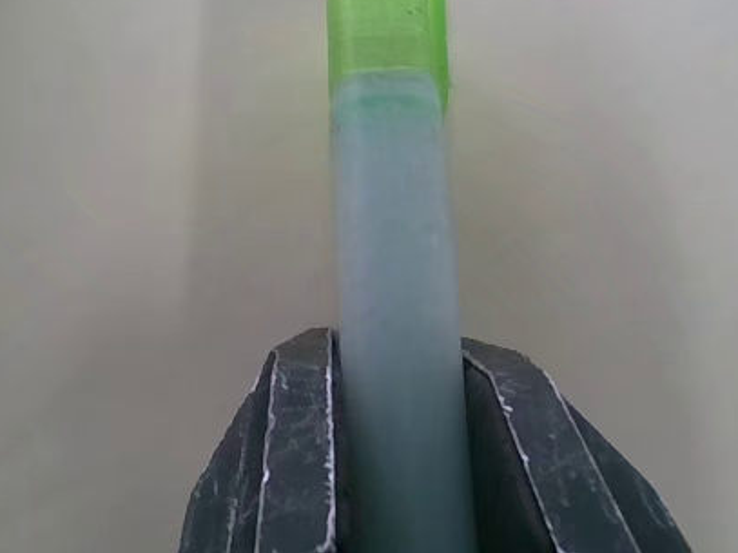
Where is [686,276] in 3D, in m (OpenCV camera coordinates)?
(0.054, 0.000, 0.125)

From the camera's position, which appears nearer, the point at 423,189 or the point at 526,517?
the point at 526,517

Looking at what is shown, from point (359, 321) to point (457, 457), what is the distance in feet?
0.063

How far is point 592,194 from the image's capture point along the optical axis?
0.124m

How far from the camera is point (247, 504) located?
62mm

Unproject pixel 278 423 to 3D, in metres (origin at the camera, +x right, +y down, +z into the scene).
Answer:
(-0.009, 0.015, 0.072)

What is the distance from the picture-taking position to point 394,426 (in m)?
0.080

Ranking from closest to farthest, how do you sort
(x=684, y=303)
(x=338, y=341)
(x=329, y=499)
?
(x=329, y=499)
(x=338, y=341)
(x=684, y=303)

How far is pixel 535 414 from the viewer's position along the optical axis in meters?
0.073

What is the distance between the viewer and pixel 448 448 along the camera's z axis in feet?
0.262

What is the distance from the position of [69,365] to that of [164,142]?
41 millimetres

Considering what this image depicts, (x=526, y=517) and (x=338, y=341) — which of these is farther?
(x=338, y=341)

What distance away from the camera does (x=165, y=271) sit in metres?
0.112

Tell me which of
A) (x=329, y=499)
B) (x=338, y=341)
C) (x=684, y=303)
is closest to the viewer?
(x=329, y=499)

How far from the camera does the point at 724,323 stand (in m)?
0.124

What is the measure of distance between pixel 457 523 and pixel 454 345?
0.065ft

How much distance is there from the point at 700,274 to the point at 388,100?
0.067 metres

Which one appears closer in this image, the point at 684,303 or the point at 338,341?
the point at 338,341

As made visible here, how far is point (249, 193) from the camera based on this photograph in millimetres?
119

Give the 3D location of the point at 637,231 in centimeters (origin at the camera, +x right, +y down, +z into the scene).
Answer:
(4.6, -0.8, 12.5)

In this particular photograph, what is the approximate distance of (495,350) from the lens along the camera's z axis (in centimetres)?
8.7

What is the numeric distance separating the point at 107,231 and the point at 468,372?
0.063 m

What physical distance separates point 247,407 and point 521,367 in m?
0.031
